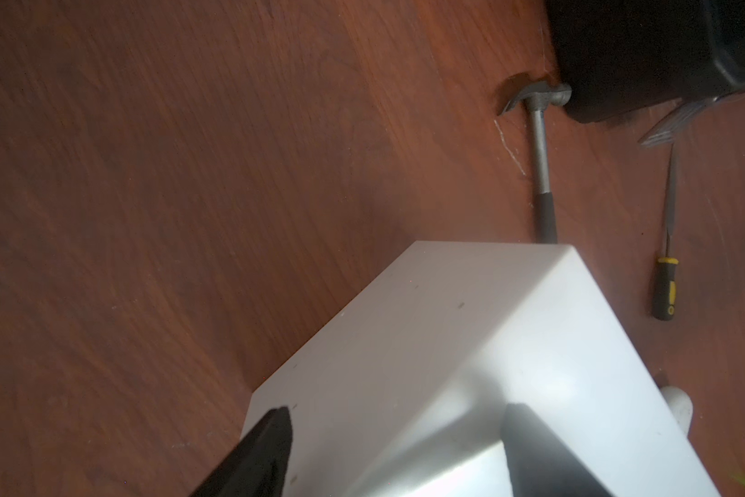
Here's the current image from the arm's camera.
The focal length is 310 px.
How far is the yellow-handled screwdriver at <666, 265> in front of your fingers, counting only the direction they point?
21.3 centimetres
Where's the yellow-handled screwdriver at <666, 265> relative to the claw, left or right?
right
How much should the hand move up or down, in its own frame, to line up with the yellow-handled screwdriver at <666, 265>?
down 8.2 centimetres
